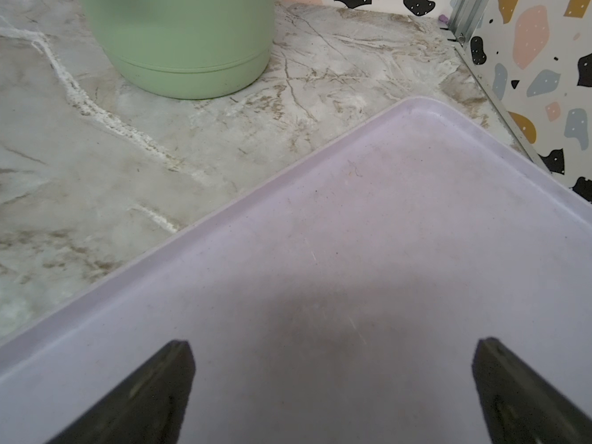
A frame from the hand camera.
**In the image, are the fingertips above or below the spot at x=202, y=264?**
below

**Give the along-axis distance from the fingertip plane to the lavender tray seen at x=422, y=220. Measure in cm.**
10.9

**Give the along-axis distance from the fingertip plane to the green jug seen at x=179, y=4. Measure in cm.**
14.0

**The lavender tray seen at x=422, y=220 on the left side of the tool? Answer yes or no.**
no

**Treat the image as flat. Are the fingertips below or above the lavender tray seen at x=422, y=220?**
below

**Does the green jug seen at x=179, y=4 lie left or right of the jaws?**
left

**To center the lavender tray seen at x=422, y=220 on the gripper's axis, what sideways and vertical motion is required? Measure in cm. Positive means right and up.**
5.8, -2.2

